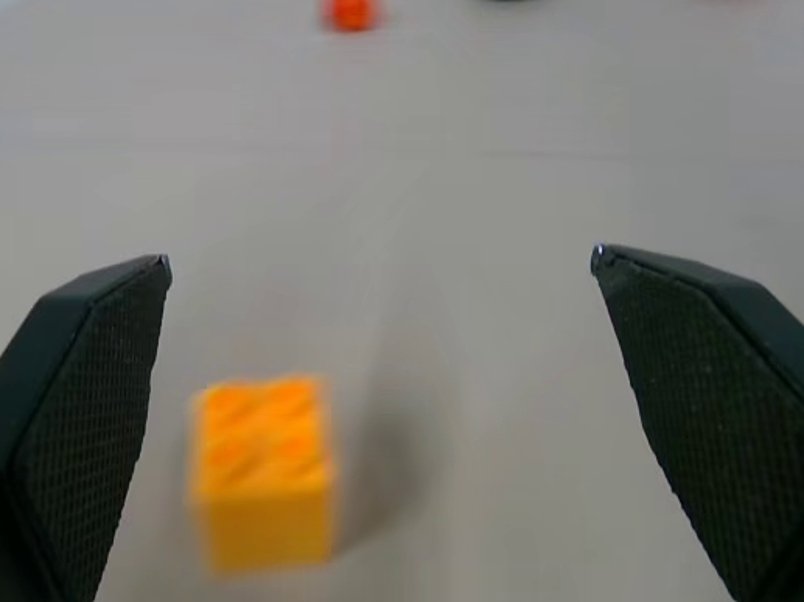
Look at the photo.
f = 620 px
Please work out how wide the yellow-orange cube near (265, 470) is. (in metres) The yellow-orange cube near (265, 470): about 0.034 m.
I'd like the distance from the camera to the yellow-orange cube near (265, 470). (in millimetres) 143 mm.
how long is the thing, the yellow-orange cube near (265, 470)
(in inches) Around 1.9 in, longest side.
